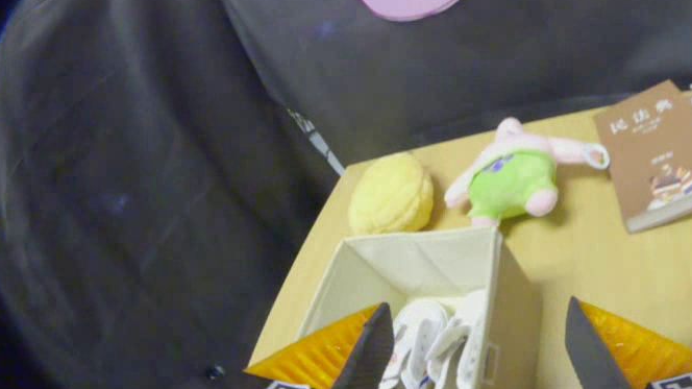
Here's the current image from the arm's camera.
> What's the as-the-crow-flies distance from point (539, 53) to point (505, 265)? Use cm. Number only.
60.7
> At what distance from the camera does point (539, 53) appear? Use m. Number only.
0.605
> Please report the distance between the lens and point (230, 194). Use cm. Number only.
86.4
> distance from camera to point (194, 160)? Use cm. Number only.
78.7
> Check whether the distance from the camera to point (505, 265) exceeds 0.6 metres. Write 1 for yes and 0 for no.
0
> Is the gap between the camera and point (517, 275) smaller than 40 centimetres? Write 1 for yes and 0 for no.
1
